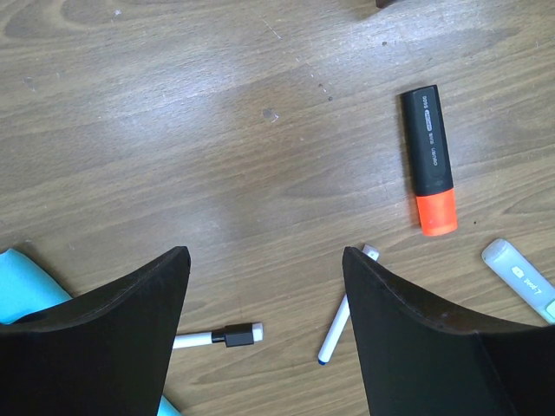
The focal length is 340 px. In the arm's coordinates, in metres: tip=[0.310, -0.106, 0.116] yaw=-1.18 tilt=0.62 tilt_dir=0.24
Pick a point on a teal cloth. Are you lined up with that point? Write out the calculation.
Teal cloth: at (29, 290)
Spot straight below the gripper: (256, 202)
Error right in the picture ~ -0.155 m
Error up in the picture ~ -0.054 m
Picture right, in the arm's axes = (cos(yaw), sin(yaw)) = (cos(-1.18), sin(-1.18)) = (0.381, -0.925)
Picture up, in the arm's axes = (-sin(yaw), cos(yaw)) = (0.925, 0.381)
Move = error right * picture right + error up * picture up = -0.155 * (0.381, -0.925) + (-0.054) * (0.925, 0.381) = (-0.109, 0.123) m
Target = tip + move = (0.310, -0.106) + (-0.109, 0.123) = (0.201, 0.017) m
Distance to move = sqrt((-0.109)**2 + 0.123**2) = 0.164 m
Lined up (within 0.02 m)? 0.164 >= 0.02, so no
